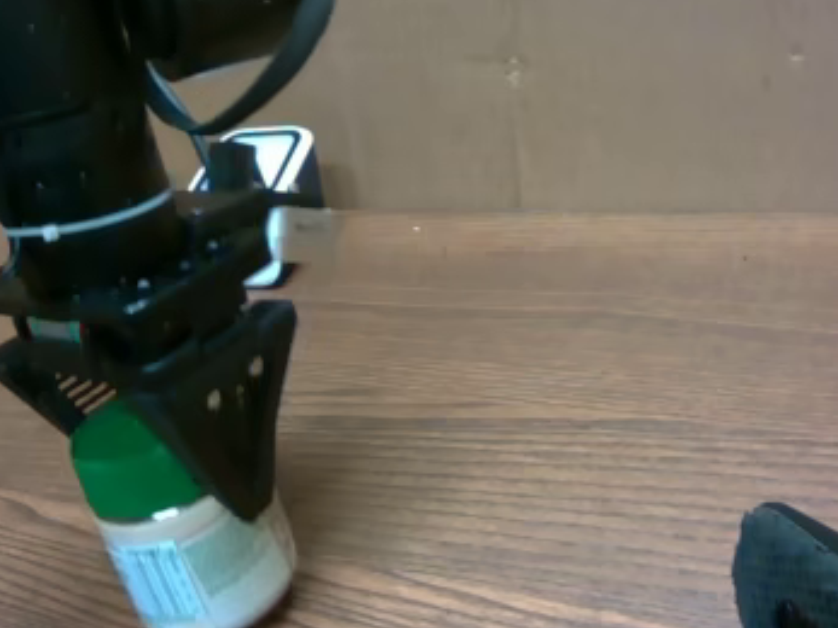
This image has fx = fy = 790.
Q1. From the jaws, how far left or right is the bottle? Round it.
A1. left 6 cm

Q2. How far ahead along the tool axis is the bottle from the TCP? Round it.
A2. 13 cm

